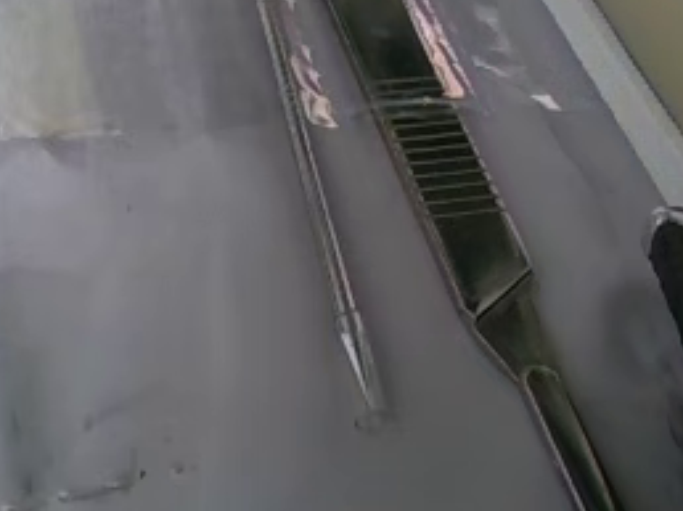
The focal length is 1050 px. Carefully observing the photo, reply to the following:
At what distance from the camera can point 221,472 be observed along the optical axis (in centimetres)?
9.4

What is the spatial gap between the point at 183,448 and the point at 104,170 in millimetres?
35

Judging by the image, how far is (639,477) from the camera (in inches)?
3.78

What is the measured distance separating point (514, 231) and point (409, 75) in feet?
0.088

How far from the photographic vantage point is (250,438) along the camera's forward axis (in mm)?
96

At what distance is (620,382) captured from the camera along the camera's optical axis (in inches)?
4.03

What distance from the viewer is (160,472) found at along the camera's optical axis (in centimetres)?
9.4

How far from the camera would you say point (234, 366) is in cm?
10.1

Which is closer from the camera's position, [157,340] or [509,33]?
[157,340]

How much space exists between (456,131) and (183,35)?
0.036 metres

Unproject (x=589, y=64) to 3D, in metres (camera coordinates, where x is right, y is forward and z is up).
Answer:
(0.030, 0.131, 0.024)

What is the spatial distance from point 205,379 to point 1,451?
0.066 ft

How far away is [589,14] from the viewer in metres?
0.133

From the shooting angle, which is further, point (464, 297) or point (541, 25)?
point (541, 25)

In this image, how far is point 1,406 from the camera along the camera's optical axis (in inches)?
3.73

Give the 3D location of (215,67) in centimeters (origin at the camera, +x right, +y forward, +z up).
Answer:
(-1.6, 12.6, 2.3)

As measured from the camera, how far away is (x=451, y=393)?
10.0 cm

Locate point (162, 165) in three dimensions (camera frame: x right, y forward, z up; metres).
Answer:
(-0.020, 0.116, 0.010)

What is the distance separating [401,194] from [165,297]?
0.029m
